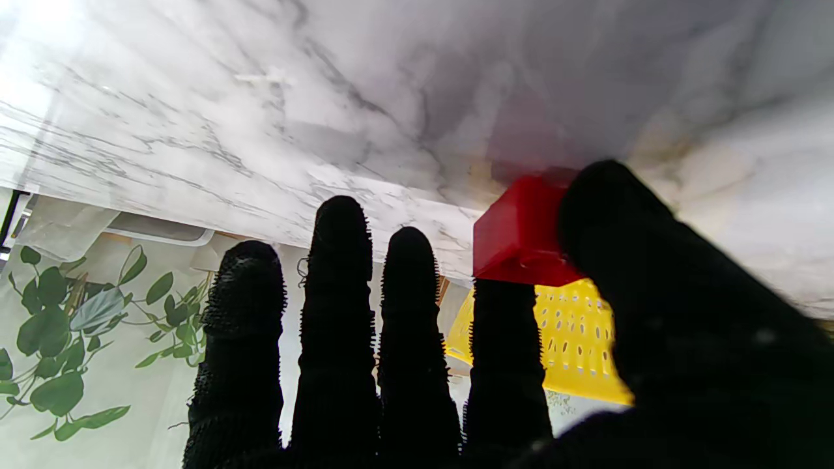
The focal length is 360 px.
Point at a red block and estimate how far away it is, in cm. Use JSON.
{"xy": [517, 256], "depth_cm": 9.1}
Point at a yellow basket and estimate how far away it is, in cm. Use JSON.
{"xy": [575, 316], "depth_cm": 19.0}
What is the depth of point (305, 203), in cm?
19.7
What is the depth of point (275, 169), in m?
0.146
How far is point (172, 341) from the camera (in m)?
0.583
